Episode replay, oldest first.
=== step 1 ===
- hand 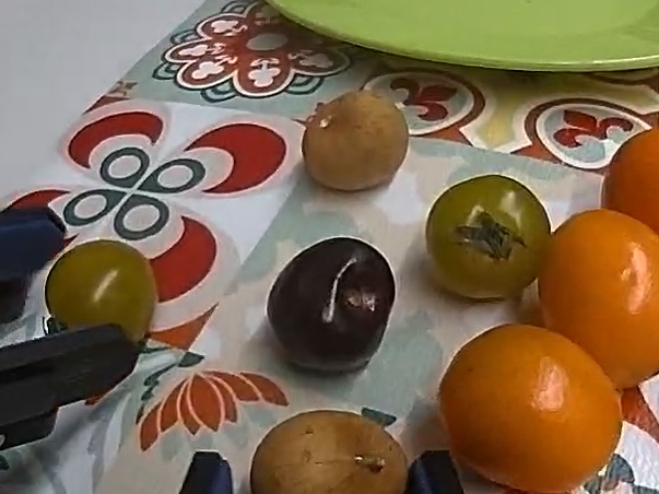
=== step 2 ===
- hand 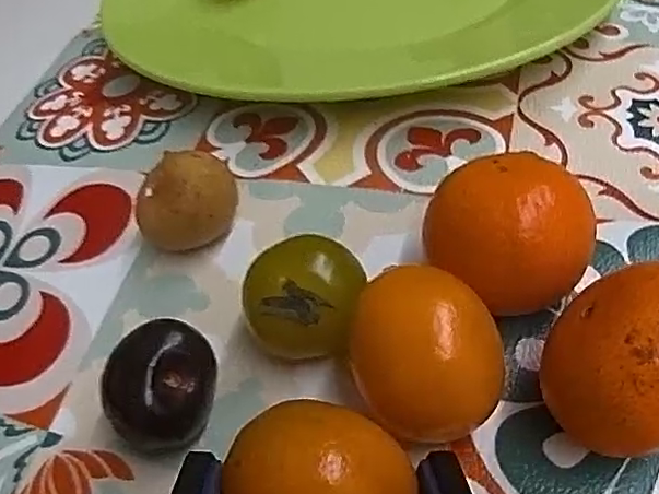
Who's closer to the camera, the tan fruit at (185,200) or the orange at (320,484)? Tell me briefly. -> The orange is nearer.
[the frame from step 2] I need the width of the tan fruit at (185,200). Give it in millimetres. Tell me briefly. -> My estimate is 27 mm.
